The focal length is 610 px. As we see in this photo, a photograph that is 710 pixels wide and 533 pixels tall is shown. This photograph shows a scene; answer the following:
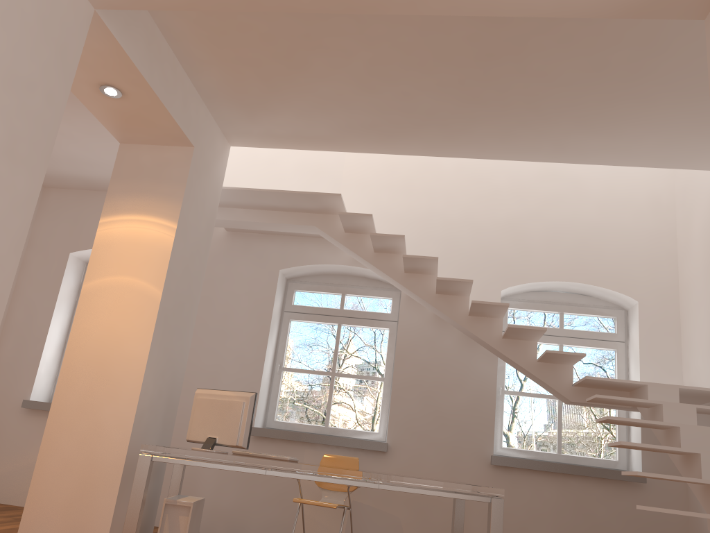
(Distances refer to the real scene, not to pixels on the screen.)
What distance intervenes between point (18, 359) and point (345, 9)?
5378 mm

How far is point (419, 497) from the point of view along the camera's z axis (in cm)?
563

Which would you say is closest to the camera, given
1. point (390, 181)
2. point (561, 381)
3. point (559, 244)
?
point (561, 381)

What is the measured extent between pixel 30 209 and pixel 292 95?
7.45ft

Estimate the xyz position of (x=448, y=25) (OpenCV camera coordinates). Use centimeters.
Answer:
(57, -147, 376)

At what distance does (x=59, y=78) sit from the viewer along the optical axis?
3.14 meters

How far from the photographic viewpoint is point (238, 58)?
14.2 ft

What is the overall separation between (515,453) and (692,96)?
3550mm

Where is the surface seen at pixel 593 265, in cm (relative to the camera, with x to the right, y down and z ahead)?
(237, -1, 613)

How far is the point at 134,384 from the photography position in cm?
428

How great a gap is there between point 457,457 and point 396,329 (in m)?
1.45

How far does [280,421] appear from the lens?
20.7 ft

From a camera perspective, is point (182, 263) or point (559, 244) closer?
point (182, 263)

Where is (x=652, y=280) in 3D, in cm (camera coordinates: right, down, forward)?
(291, 13, 601)

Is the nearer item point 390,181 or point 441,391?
point 441,391

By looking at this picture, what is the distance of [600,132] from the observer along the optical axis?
4.68 meters

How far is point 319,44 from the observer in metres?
4.08

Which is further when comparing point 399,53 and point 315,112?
point 315,112

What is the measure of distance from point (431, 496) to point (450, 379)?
3.53 feet

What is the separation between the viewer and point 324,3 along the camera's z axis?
3.13 metres

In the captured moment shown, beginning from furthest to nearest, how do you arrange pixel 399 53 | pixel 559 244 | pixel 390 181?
pixel 390 181 → pixel 559 244 → pixel 399 53

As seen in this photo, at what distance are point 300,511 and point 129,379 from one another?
231 cm

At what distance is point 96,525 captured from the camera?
401 centimetres
